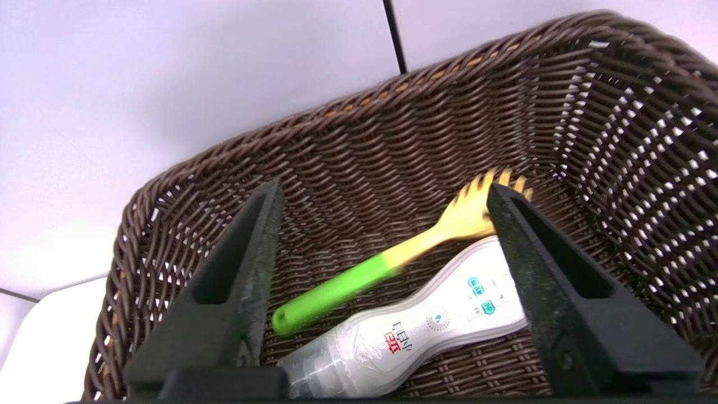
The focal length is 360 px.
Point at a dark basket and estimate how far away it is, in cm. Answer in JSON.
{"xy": [576, 102], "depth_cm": 20.6}
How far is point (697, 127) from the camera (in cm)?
15.1
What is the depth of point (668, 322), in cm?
18.1
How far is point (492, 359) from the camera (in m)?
0.200
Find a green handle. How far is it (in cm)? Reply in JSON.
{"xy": [305, 309], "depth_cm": 23.9}
